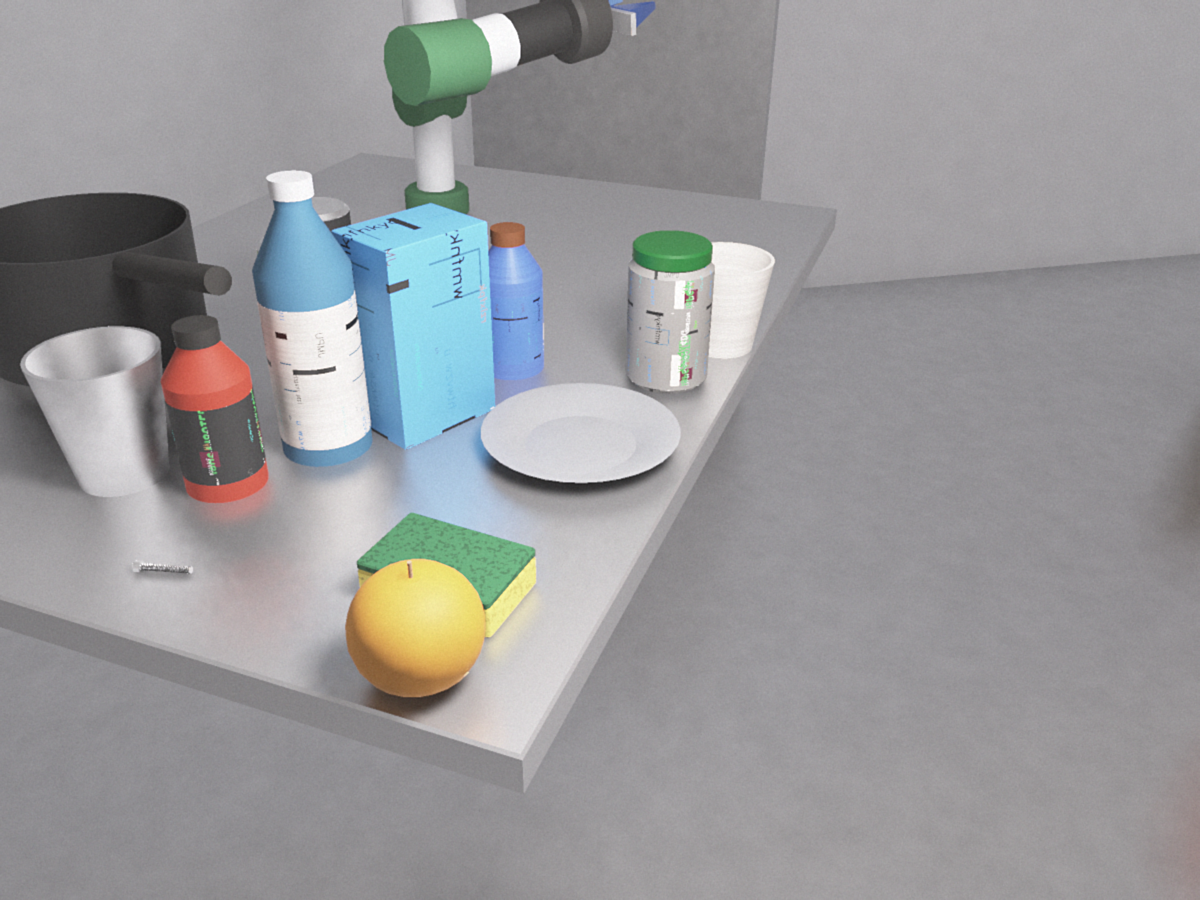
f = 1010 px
- Okay, how far behind the surface at (1117,774) does the surface at (853,369) sit?
(1) 2 ft
(2) 4 ft
- 2
- Please compare the cup @ (737,297) and the surface at (801,155) and say which is nearer to the camera.
(1) the surface at (801,155)
(2) the cup @ (737,297)
- 2
- Compute the depth of the bolt @ (160,567) in camera coordinates.
(1) 4 ft
(2) 6 ft
(3) 2 ft
- 3
- Estimate how far from the lens the surface at (339,834) is.
(1) 5 ft
(2) 9 ft
(3) 16 ft
- 1
- Which is nearer to the camera, would you say: the surface at (642,468) or the bottle @ (515,304)?
(1) the bottle @ (515,304)
(2) the surface at (642,468)
- 2
- Let me know the depth of the surface at (48,218).
(1) 3 ft
(2) 2 ft
- 1
- What is the depth value of the surface at (760,389)?
(1) 5 ft
(2) 9 ft
(3) 36 ft
(4) 18 ft
- 2
